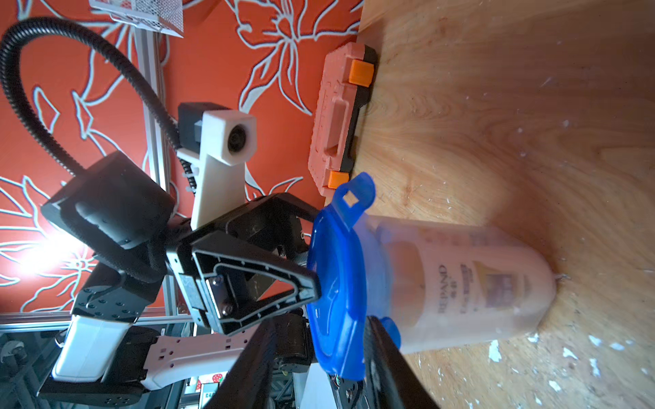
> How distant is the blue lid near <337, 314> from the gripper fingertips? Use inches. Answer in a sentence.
The gap between the jaw tips and the blue lid near <337, 314> is about 1.0 inches.
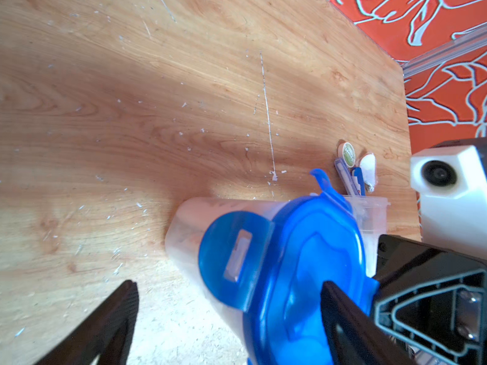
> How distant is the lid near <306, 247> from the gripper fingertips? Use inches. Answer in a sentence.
The gap between the jaw tips and the lid near <306, 247> is about 1.6 inches.
